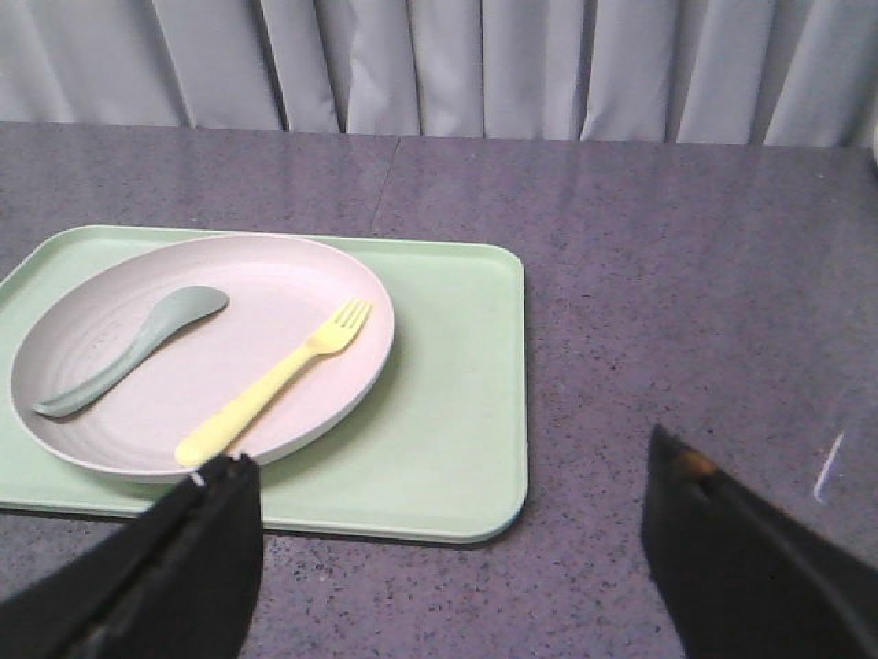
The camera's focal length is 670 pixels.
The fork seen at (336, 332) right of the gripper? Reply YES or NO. NO
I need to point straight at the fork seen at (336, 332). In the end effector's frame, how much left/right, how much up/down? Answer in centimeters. left 7.1, down 9.9
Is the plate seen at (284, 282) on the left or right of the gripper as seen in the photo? left
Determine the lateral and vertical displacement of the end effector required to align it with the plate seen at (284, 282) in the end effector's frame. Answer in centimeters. left 11.6, down 8.2
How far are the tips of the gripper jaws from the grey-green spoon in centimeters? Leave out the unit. 38.6
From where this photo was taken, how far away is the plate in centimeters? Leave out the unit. 49.8
